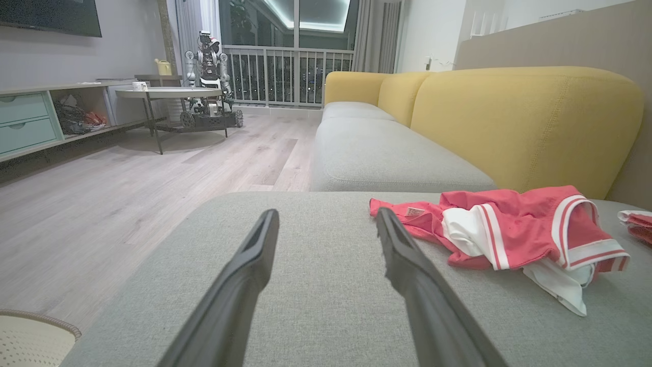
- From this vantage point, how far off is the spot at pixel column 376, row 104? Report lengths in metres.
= 2.87
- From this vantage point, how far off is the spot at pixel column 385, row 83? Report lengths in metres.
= 2.57
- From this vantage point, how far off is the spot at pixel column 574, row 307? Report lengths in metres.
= 0.27
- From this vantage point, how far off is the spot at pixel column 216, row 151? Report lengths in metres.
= 2.09
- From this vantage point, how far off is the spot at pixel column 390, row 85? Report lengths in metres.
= 2.38
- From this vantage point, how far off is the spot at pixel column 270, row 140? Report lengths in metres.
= 2.50
